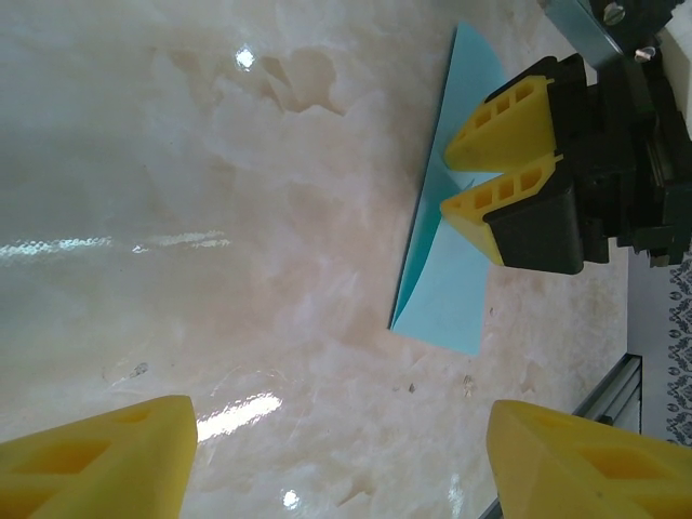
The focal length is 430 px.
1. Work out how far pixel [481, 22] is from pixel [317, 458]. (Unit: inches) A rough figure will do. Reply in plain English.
11 inches
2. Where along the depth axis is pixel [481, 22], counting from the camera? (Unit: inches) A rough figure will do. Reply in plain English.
I'd say 11 inches.
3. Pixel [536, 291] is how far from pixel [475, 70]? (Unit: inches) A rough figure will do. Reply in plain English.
7 inches or so.
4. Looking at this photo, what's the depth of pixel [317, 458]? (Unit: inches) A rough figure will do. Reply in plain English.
7 inches or so.
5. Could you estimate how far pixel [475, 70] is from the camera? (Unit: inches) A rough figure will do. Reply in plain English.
Roughly 11 inches.
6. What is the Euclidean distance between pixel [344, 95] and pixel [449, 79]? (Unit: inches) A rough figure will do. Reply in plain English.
My estimate is 4 inches.
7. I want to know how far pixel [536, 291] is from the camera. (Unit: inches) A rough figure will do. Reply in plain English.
14 inches, roughly.
